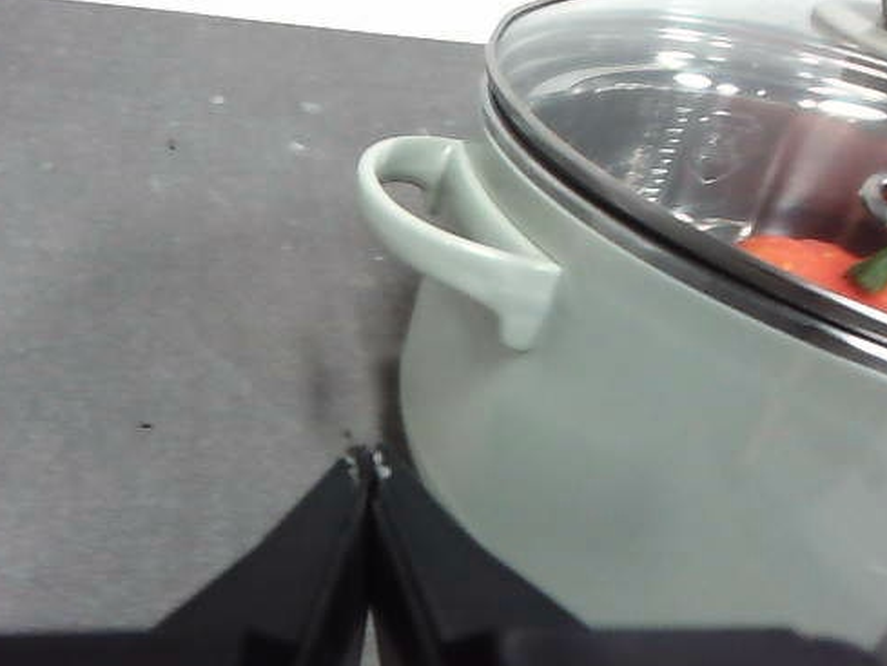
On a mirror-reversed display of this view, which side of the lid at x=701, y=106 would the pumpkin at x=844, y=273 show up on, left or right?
left

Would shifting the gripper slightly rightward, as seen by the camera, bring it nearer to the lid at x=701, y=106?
yes

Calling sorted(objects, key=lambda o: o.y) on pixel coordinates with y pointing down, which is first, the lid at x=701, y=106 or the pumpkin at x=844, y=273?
the lid

